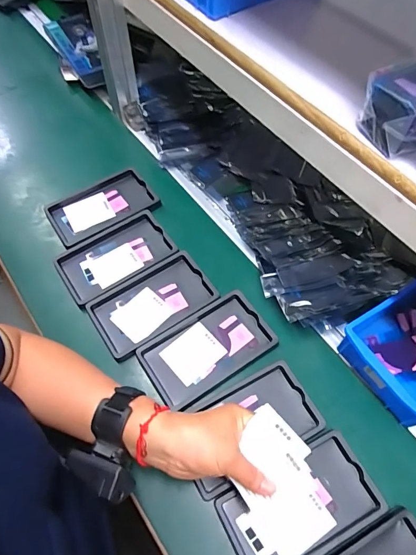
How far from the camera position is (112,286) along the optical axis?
52.2 cm

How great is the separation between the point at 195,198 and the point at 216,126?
5.19 inches

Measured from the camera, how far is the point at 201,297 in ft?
1.674

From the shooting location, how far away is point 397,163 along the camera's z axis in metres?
0.334

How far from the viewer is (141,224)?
582mm

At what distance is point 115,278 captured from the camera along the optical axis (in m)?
0.533

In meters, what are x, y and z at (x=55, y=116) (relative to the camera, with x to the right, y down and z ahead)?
(-0.296, -0.311, 0.753)

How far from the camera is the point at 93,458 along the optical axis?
354mm

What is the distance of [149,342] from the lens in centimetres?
47.7

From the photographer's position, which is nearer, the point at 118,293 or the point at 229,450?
the point at 229,450

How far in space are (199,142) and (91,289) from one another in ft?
1.032

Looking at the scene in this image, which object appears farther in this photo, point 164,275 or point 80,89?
point 80,89

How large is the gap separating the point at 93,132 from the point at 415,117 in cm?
59.3

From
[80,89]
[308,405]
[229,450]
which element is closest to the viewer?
[229,450]

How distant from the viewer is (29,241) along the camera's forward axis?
0.571m

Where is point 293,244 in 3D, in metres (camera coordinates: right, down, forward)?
(0.116, -0.044, 0.525)

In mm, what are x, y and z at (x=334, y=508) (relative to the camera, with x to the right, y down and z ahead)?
(135, 246, 395)

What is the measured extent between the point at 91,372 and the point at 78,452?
7.9 cm

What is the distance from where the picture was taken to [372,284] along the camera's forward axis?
0.479 m

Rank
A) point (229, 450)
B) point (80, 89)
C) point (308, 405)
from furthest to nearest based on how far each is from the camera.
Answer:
point (80, 89) → point (308, 405) → point (229, 450)

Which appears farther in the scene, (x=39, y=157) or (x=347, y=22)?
(x=39, y=157)

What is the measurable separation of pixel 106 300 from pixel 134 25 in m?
0.567

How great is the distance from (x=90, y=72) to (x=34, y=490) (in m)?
0.712
